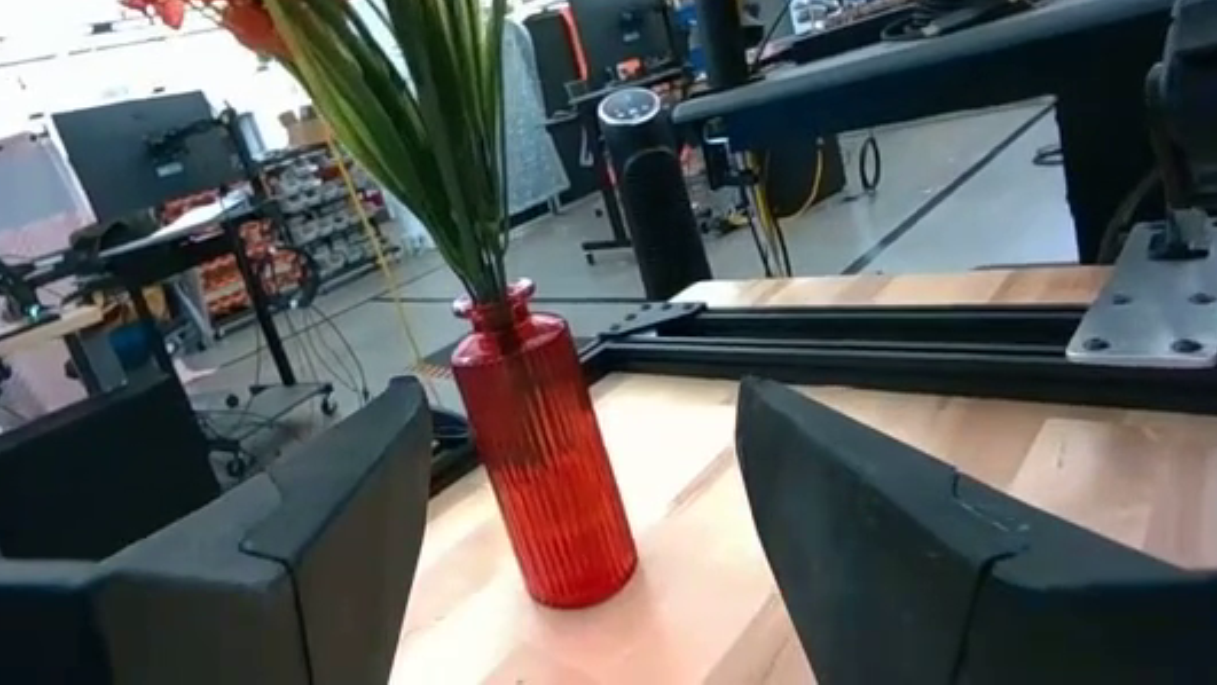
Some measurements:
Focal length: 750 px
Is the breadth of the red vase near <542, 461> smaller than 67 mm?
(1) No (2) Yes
2
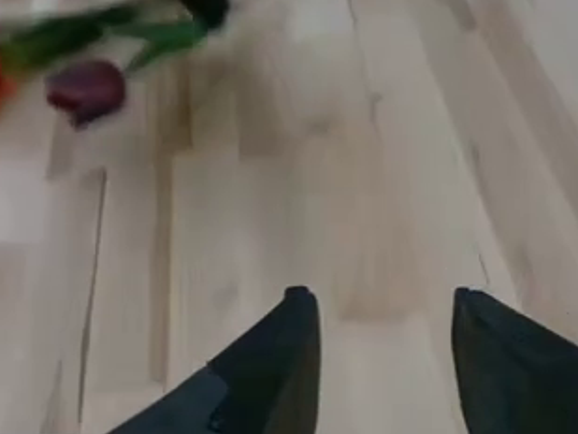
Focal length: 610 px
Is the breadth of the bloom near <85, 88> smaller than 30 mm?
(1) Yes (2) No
2
